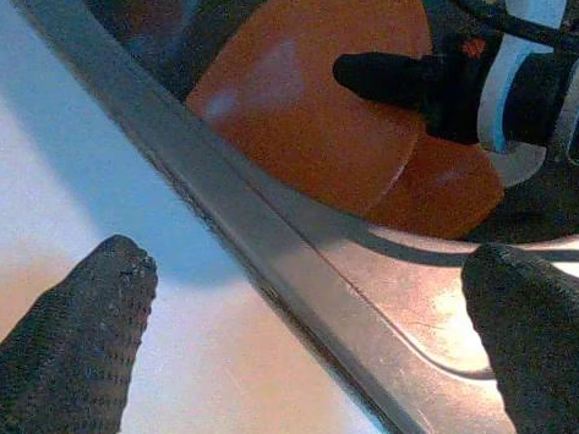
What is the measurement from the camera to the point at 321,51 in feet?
1.20

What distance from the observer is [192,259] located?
152 millimetres

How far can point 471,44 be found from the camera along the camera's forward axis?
262 mm

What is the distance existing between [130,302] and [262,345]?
0.06 m

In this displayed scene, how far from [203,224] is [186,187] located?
0.02 m

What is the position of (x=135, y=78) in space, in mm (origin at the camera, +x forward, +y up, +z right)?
(226, 64, -71)

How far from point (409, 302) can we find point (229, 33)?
362mm

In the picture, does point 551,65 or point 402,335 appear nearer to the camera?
point 402,335

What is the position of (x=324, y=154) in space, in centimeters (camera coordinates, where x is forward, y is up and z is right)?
(34.0, 4.2, 2.4)

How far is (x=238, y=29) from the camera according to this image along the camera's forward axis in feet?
1.44

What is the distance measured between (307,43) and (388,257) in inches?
10.15

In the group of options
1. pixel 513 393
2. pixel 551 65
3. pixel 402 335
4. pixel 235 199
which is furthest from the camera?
pixel 551 65

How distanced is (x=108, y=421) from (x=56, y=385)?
0.053 ft

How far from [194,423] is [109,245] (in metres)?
0.05

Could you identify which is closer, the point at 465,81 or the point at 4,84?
the point at 4,84

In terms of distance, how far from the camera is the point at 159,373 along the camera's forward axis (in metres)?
0.12

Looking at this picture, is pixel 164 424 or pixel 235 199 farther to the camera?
pixel 235 199

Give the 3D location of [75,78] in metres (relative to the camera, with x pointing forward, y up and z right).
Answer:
(0.217, 0.061, -0.095)

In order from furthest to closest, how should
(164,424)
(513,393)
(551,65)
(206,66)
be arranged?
(206,66)
(551,65)
(164,424)
(513,393)

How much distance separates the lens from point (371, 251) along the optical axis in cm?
16.6

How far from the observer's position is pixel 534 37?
0.715 ft

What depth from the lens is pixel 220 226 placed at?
16.1 cm

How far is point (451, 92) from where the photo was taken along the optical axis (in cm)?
26.7
